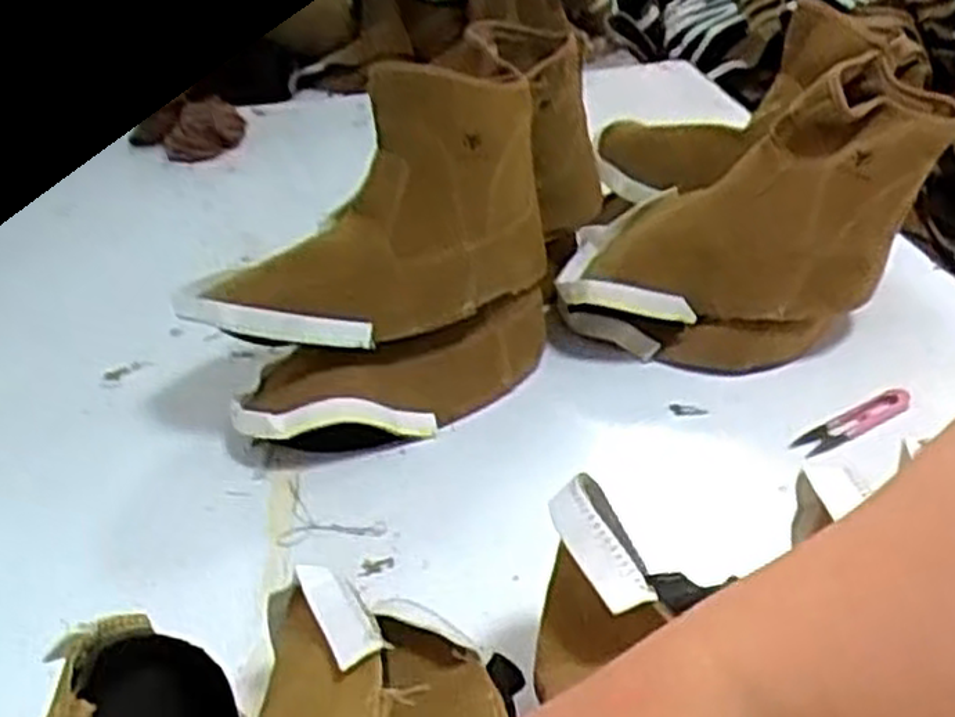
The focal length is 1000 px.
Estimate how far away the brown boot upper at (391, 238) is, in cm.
71.7
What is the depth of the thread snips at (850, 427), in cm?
69.1
